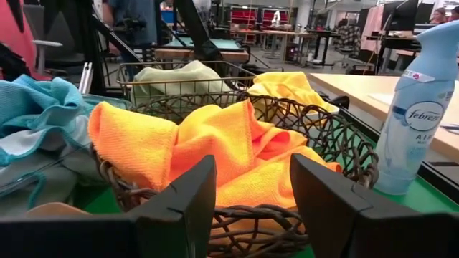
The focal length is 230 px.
(1) The pale green towel seen at (195, 71) - right of the hand or not? Answer in JSON.
Solution: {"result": false}
(2) Q: lateral offset of the blue-capped spray bottle seen at (424, 89) from the end effector's fingertips. Measure in centimetres. Answer in JSON. Count right as positive.
Solution: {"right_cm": 24.0}
(3) What depth does the camera see the dark woven wicker bowl seen at (242, 239) at? Measure in centimetres. Answer in JSON.
Solution: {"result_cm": 16.6}
(4) Compute the x-y correction (end-effector frame, no approach) needed to point the gripper at the dark woven wicker bowl seen at (242, 239). Measure in centimetres. Answer in JSON. Count right and up as positive.
Solution: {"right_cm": 0.0, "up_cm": -7.7}
(5) Robot, how far forward along the gripper's pointing direction is the blue-capped spray bottle seen at (424, 89) from your fingertips? Measure in centimetres. Answer in JSON.
Solution: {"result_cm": 19.7}
